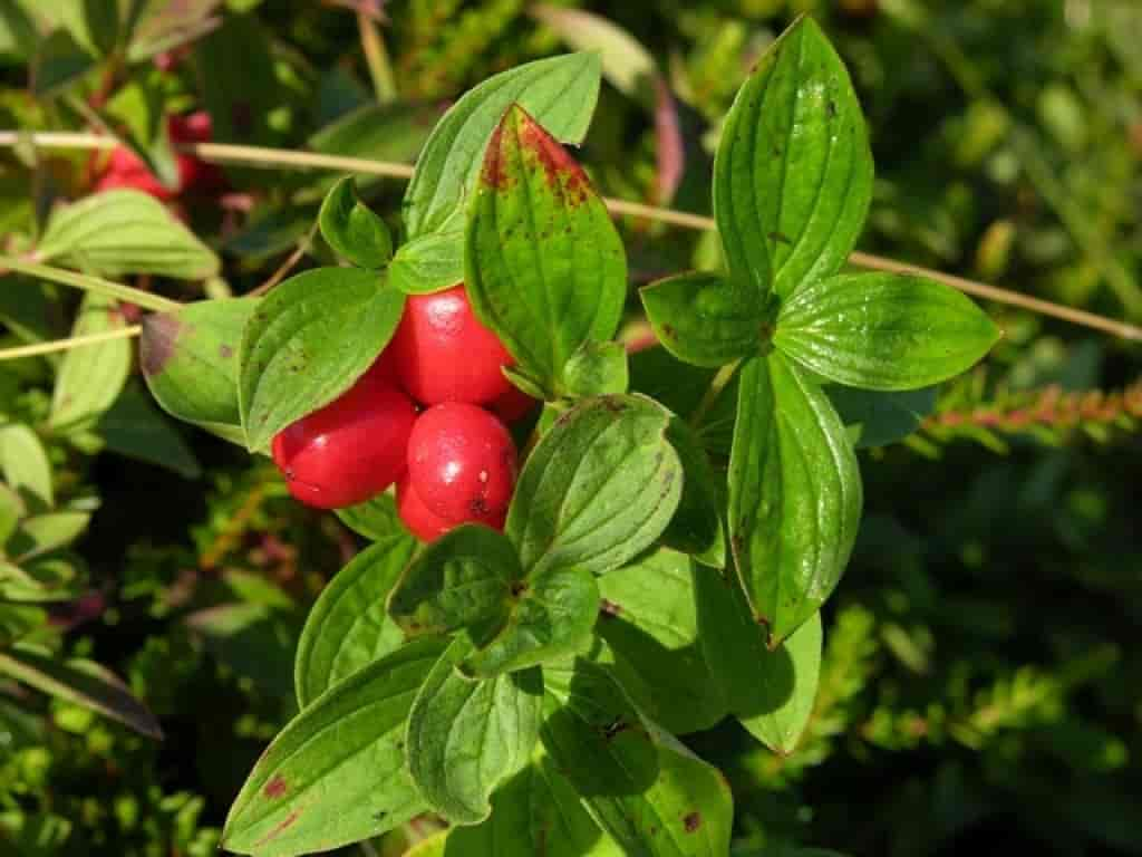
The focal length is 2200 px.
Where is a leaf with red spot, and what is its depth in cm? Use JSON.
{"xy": [540, 251], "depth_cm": 14.0}
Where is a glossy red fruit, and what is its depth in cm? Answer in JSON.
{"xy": [348, 444], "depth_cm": 13.9}
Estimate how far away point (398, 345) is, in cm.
14.3
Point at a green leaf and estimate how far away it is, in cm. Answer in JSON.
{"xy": [791, 493], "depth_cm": 14.1}
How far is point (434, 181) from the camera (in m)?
0.148
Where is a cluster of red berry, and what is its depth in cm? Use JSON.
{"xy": [417, 426], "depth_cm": 14.0}
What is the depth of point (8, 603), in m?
0.166
